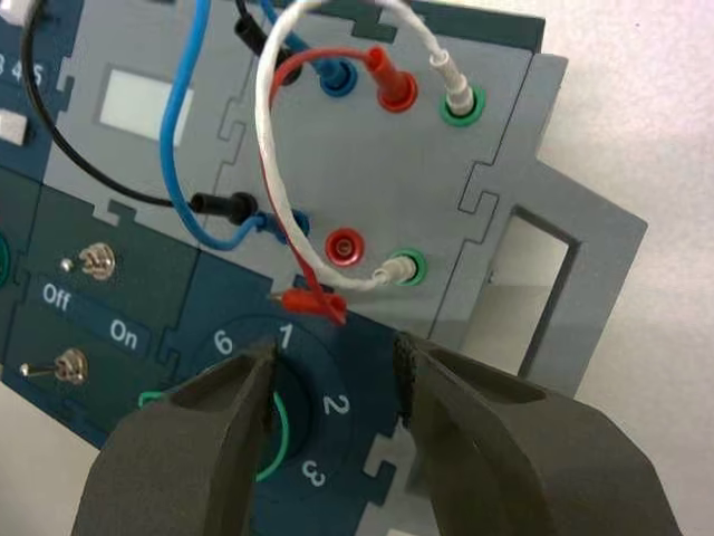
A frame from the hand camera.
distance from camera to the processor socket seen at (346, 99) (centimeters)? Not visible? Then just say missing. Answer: missing
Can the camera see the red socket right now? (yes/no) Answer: yes
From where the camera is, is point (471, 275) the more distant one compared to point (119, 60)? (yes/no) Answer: no
